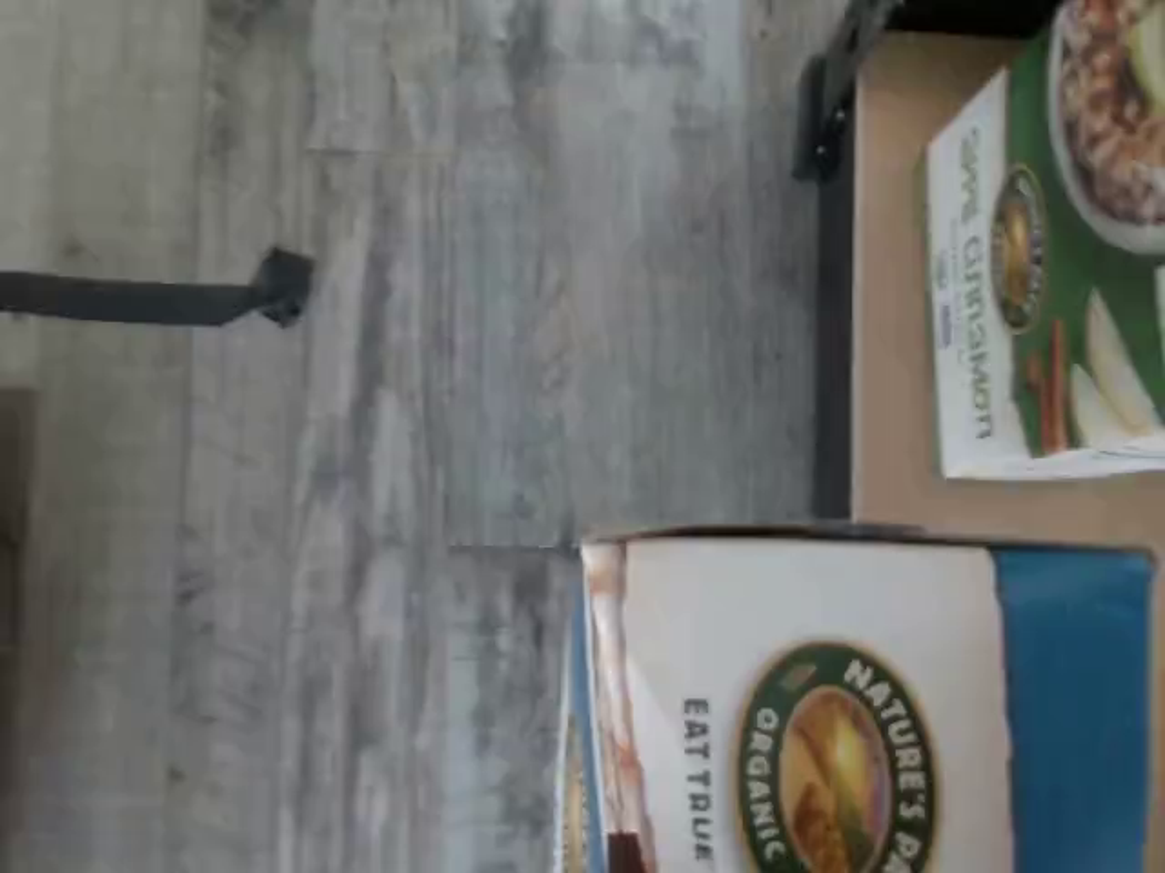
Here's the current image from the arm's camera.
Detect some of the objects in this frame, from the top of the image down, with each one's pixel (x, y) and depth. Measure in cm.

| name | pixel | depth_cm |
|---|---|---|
| brown cardboard box | [912, 86] | 42.2 |
| green and white box | [1045, 195] | 31.1 |

